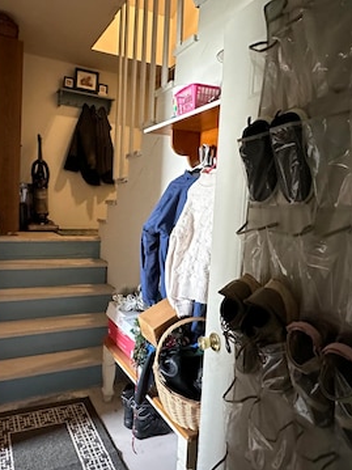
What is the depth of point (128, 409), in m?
1.898
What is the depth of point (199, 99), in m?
1.443
